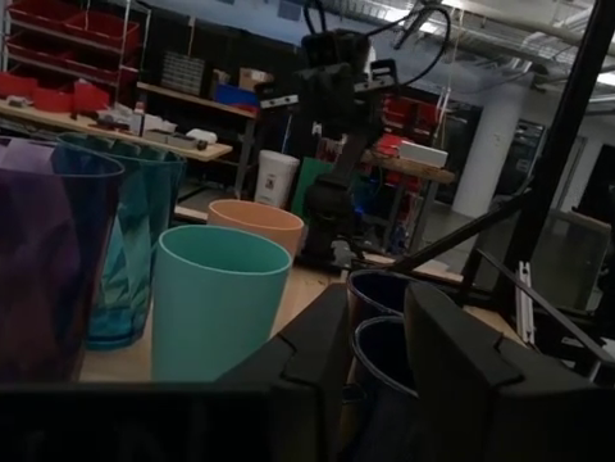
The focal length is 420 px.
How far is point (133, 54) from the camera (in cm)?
339.9
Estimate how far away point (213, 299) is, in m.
0.218
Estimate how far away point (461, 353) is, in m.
0.070
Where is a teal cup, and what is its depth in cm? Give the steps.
Pixel: (244, 288)
Endpoints: (154, 302), (278, 305)
Size in pixels = √((278 − 154)² + (305 − 302)²) = 124 px
Actual size ≈ 6.9 cm
Depth = focal length × actual size ÷ size in pixels = 420 × 6.9 ÷ 124 = 23.4 cm
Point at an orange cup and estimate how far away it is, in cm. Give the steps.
Pixel: (235, 212)
Endpoints: (210, 203), (300, 238)
Size in pixels = √((300 − 210)² + (238 − 203)²) = 97 px
Actual size ≈ 7.7 cm
Depth = focal length × actual size ÷ size in pixels = 420 × 7.7 ÷ 97 = 33.3 cm
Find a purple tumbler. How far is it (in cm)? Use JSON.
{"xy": [24, 193], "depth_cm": 19.9}
